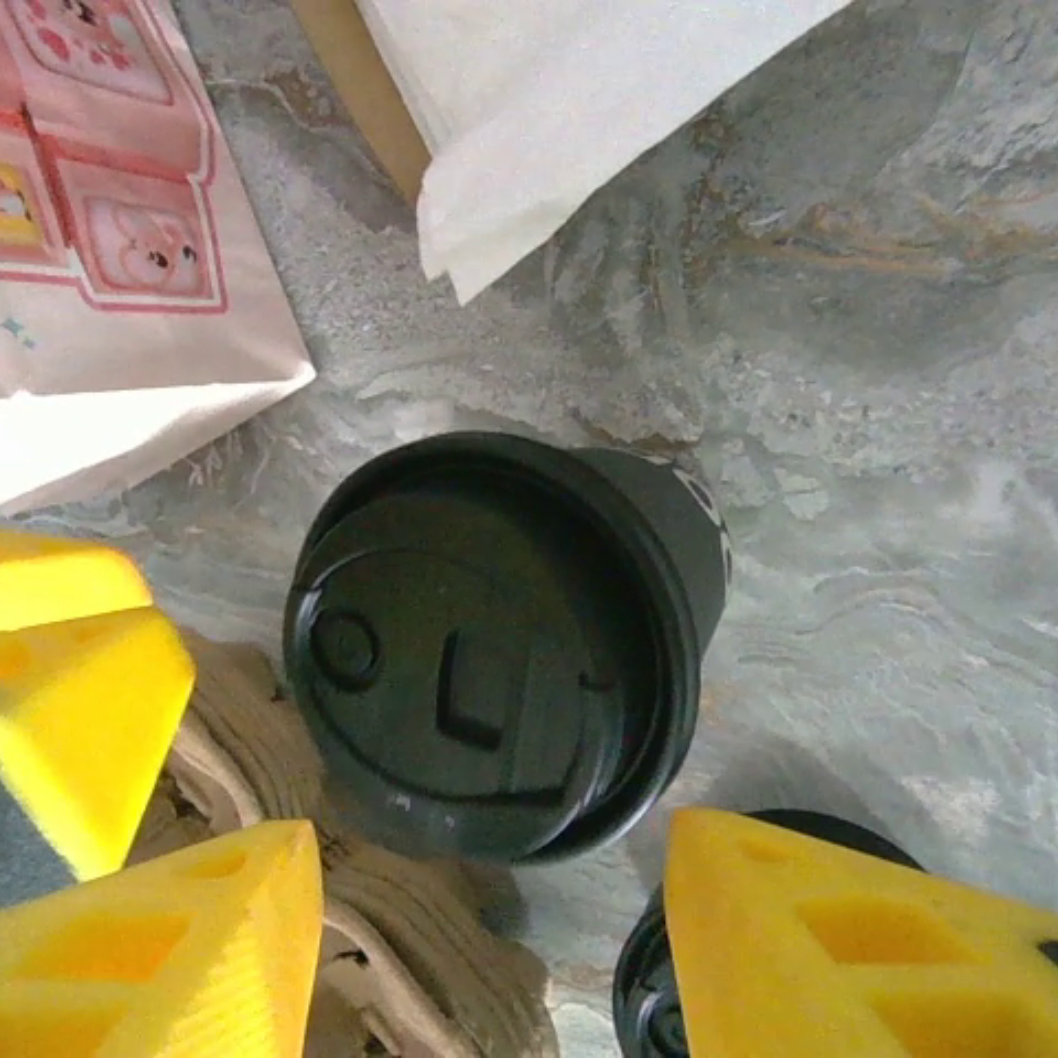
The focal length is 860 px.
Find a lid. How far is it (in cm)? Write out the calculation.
Position in the image: (468, 682)
Edges: (388, 493), (558, 832)
Apparent span = √((558 - 388)² + (832 - 493)²) = 379 px
True span ≈ 6.9 cm
Distance from the camera = focal length × true span / apparent span = 860 × 6.9 / 379 = 15.7 cm
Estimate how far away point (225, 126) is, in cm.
30.8
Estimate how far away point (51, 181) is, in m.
0.237
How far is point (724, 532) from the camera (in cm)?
24.9
